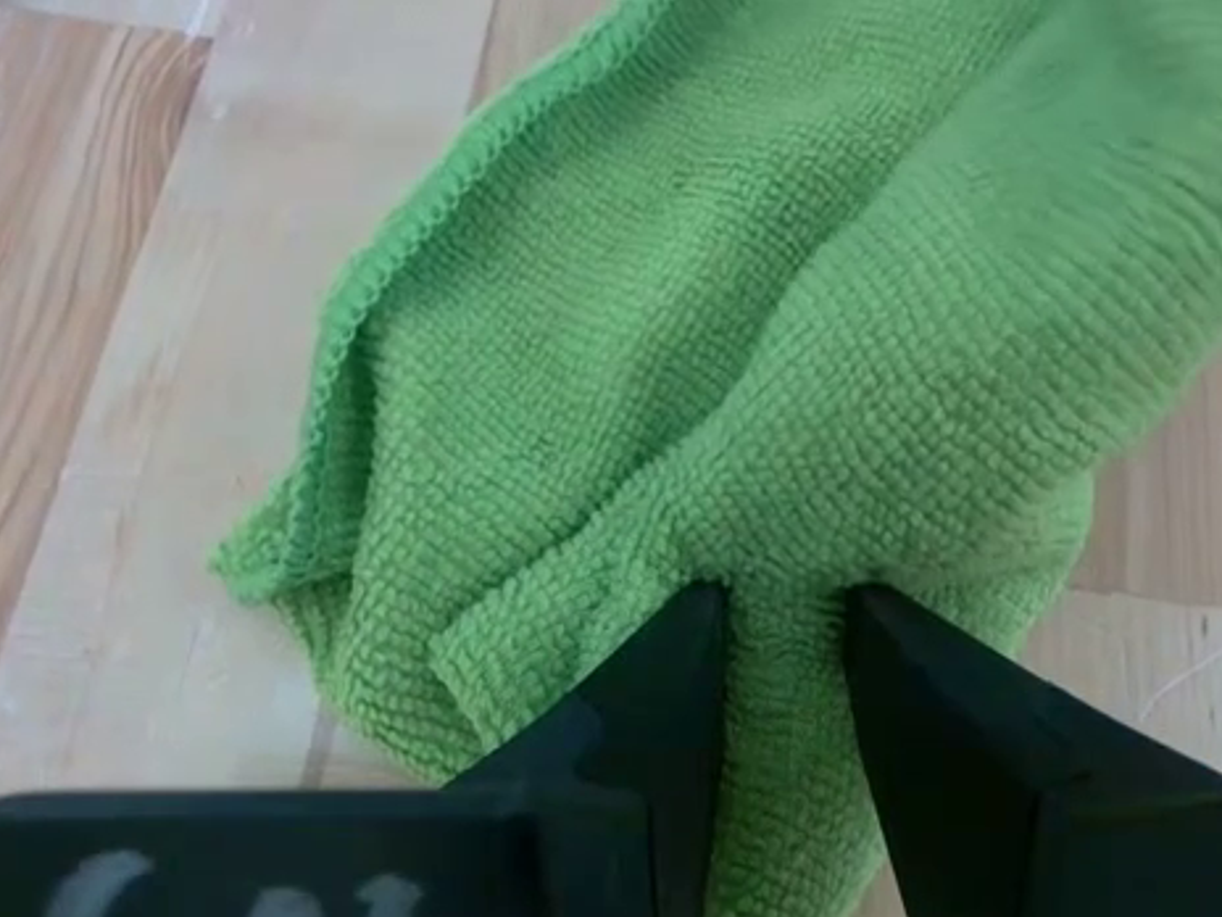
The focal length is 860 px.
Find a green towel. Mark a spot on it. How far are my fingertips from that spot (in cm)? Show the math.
Where the fingertips would meet: at (776, 621), depth ≈ 11.0 cm
Green towel: at (823, 264), depth ≈ 11.0 cm
Forward = object depth - fingertip depth = 11.0 - 11.0 = 0.0 cm
Right of the fingertips ≈ 0.6 cm
Down from the fingertips ≈ -4.6 cm
Distance = sqrt(forward^2 + right^2 + down^2) = sqrt(0.0^2 + 0.6^2 + (-4.6)^2) = 4.6 cm
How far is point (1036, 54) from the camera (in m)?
0.119
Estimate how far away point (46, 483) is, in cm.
11.2
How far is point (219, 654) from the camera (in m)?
0.109
